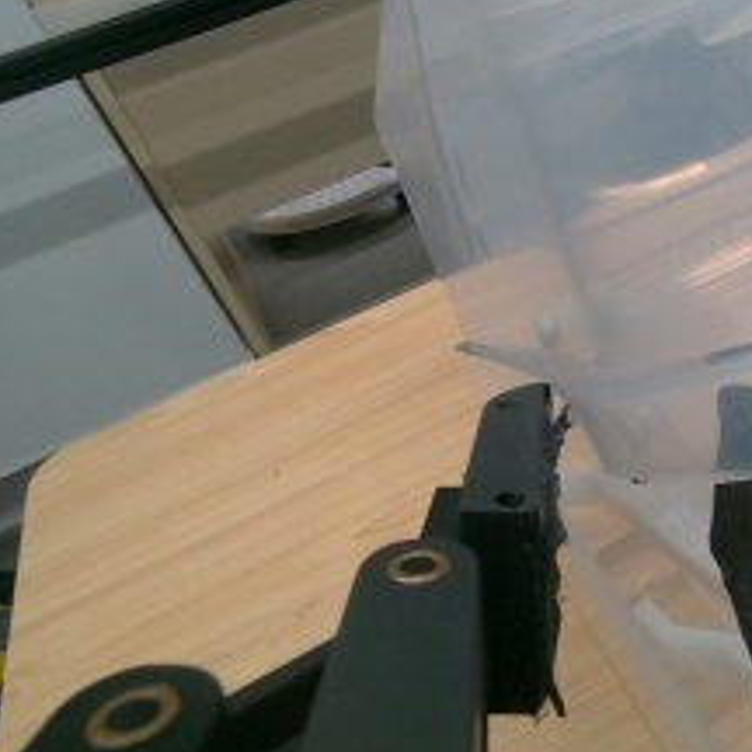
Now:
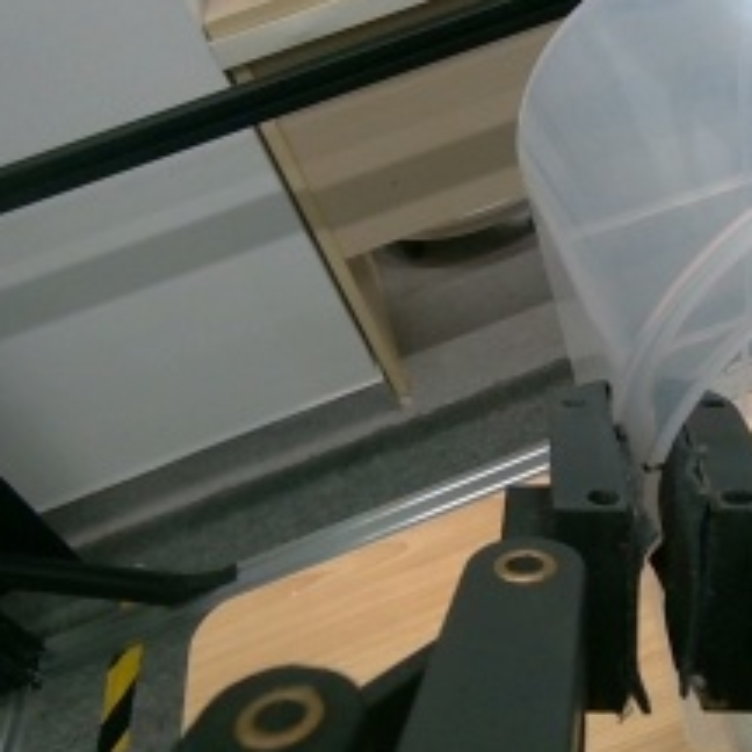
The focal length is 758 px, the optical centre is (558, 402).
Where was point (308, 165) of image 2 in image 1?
[154, 140]
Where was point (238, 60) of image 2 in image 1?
[65, 29]
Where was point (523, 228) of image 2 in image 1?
[390, 215]
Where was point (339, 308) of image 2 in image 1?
[201, 288]
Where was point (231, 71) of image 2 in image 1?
[61, 42]
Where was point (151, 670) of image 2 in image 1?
hidden
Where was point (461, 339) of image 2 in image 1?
[334, 321]
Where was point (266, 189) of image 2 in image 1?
[110, 166]
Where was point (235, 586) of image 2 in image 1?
hidden
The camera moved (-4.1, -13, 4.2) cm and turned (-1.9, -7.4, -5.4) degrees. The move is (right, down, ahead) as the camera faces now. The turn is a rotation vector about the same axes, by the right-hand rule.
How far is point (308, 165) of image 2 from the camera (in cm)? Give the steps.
Same point in image 1: (154, 140)
Lens distortion: small
Corrected for the turn = (154, 140) rotated by (1.9, 7.4, 5.4) degrees = (294, 96)
Parallax in y = 96 − 165 = -69 px
Pixels from centre = 96 − 402 = -306 px
Depth = (focal length × move down − pixels from centre × move ahead) ÷ parallax = (758 × (-13) − (-306) × 4.2) ÷ (-69) = (-9854 − (-1285.2)) ÷ (-69) = -8568.8 ÷ (-69) = 124.2 cm
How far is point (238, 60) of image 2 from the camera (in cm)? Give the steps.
Same point in image 1: (65, 29)
Lens distortion: small
Corrected for the turn = (65, 29) rotated by (1.9, 7.4, 5.4) degrees = (222, -14)
Parallax in y = -14 − 60 = -74 px
Pixels from centre = -14 − 402 = -416 px
Depth = (focal length × move down − pixels from centre × move ahead) ÷ parallax = (758 × (-13) − (-416) × 4.2) ÷ (-74) = (-9854 − (-1747.2)) ÷ (-74) = -8106.8 ÷ (-74) = 109.6 cm
